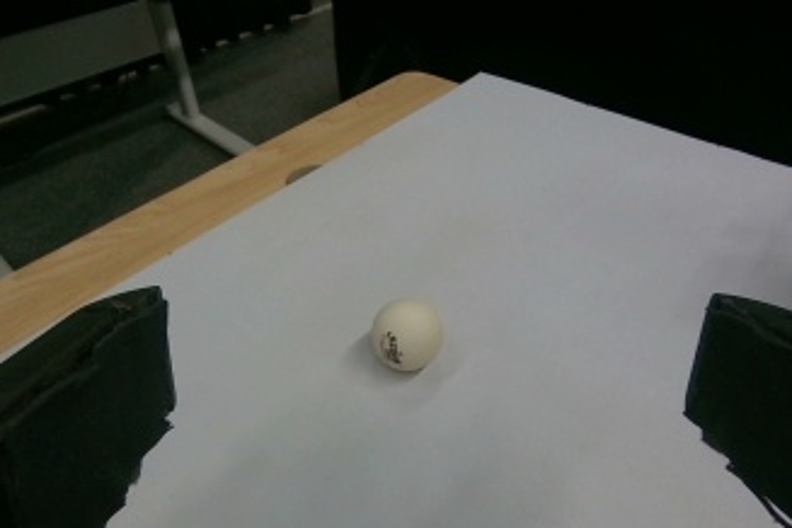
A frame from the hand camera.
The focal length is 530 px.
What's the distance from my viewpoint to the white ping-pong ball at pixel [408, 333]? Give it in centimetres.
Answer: 27.6
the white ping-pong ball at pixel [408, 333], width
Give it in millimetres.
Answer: 38
